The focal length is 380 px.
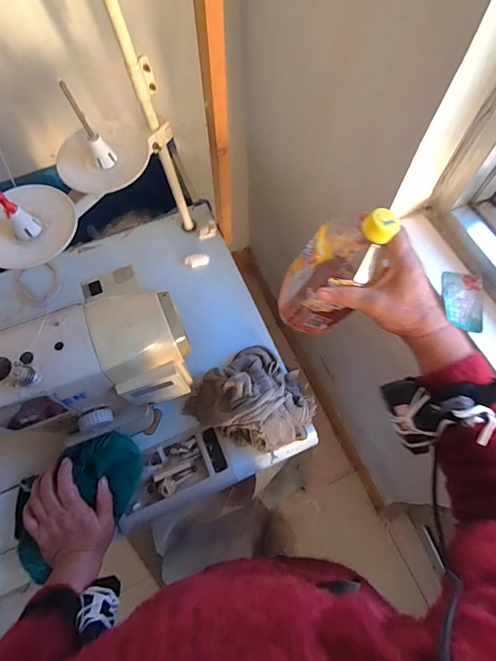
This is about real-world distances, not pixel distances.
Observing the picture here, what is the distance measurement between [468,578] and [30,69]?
97.7cm

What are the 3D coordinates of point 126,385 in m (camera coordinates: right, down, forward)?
(-0.153, 0.067, 0.490)

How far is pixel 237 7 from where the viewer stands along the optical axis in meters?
0.725

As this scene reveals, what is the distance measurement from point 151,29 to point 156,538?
1350 millimetres

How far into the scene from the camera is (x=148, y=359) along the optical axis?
477 millimetres

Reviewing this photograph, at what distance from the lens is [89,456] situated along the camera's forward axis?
22.51 inches

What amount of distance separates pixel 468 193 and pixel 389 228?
26.1 centimetres

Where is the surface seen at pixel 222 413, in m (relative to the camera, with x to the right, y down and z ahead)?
(-0.040, 0.127, 0.613)

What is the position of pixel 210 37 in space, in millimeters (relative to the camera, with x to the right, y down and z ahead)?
(-36, -287, 349)

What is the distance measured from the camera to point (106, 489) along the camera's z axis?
568 millimetres

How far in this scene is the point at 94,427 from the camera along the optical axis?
52.8 centimetres

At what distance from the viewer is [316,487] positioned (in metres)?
1.240

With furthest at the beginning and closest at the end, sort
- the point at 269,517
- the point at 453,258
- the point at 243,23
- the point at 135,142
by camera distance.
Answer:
the point at 269,517 > the point at 243,23 > the point at 453,258 > the point at 135,142

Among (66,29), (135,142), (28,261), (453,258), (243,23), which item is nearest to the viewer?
(28,261)

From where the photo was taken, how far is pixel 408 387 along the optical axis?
39.1cm

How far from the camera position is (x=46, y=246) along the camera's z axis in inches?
18.10

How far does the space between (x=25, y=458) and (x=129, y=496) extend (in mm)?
221

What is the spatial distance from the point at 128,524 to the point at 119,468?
0.088 metres

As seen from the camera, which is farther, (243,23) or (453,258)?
(243,23)

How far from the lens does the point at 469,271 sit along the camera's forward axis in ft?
1.785

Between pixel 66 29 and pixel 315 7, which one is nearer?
pixel 315 7

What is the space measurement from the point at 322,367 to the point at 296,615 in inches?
41.19

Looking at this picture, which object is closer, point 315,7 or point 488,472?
point 488,472
